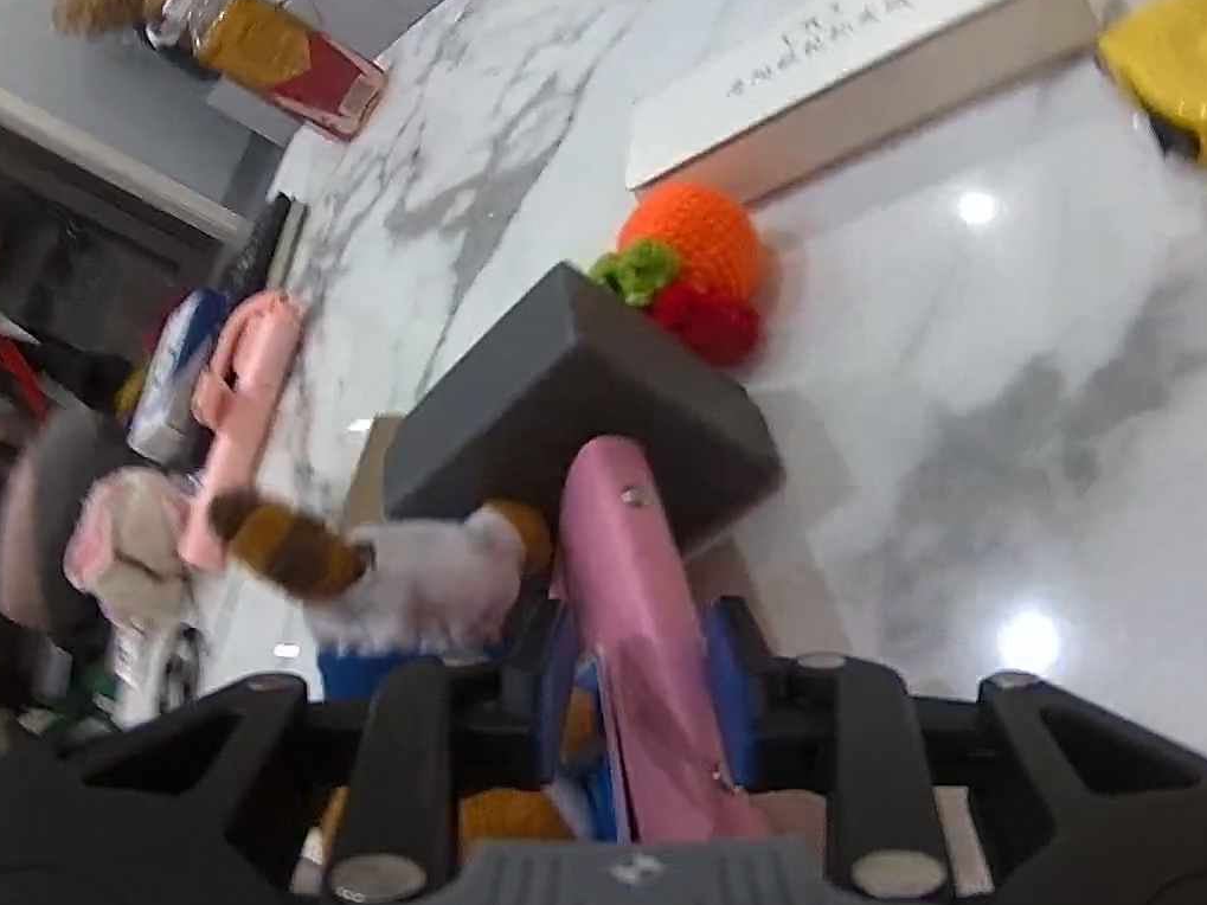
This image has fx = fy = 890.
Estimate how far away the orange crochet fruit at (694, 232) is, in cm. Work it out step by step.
True size ≈ 4.1 cm
Opposite edges: (637, 206), (763, 264)
Size in the image = √((763 - 637)² + (264 - 206)²) = 139 px
Distance from the camera = focal length × true size / size in the image = 890 × 4.1 / 139 = 26.3 cm
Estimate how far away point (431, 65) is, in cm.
58.5
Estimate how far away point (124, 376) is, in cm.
148.9
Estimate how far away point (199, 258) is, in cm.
263.0
